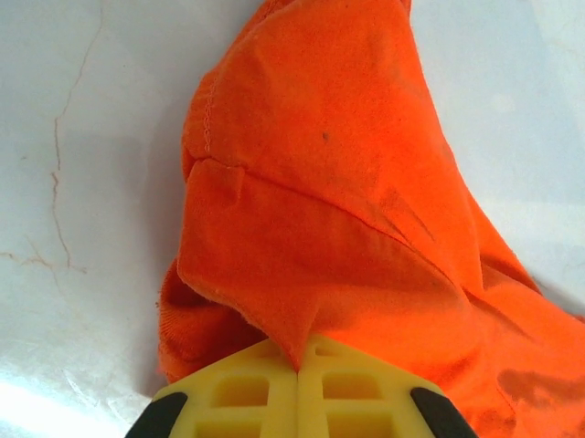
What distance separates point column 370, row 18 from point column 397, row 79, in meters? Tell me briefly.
The real-world distance between point column 370, row 18 and point column 397, row 79 is approximately 0.027 m.
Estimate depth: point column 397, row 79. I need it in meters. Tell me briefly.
From the lens, point column 397, row 79 is about 0.153 m away.
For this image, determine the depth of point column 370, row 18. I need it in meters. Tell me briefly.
Relative to the camera, point column 370, row 18 sits at a depth of 0.147 m.
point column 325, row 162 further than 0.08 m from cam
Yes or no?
Yes
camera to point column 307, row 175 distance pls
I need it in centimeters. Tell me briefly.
From where the picture was taken, point column 307, row 175 is about 14.0 cm away.
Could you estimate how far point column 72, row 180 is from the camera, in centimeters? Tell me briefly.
The depth of point column 72, row 180 is 11.7 cm.
